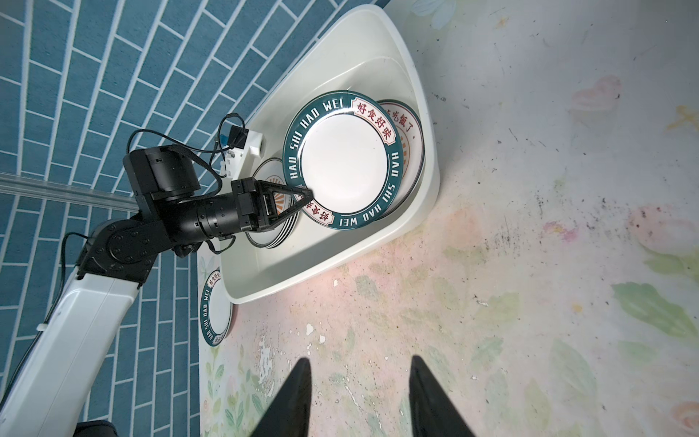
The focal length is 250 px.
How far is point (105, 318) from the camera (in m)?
0.269
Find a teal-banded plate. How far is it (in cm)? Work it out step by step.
Location: (343, 149)
Endpoints: (298, 186), (396, 128)
Apparent size = sqrt((396 - 298)**2 + (186 - 128)**2) = 114 px
Real size ~ 16.2 cm
Distance = focal length * real size / apparent size = 250 * 16.2 / 114 = 35.5 cm
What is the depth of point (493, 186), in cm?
29.2
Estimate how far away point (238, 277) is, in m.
0.502
